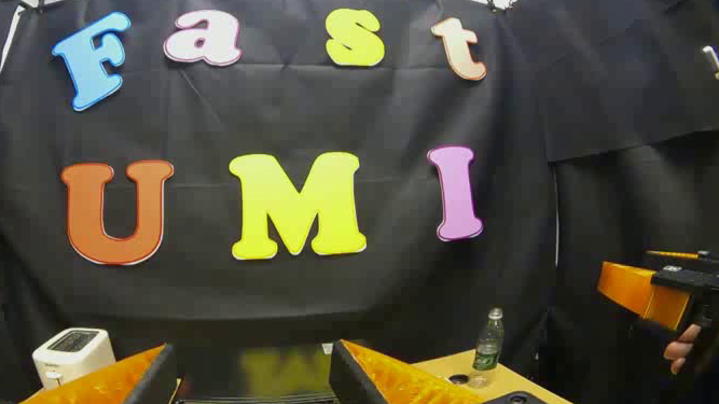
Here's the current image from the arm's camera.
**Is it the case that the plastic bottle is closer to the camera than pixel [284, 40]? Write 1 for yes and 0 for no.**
1

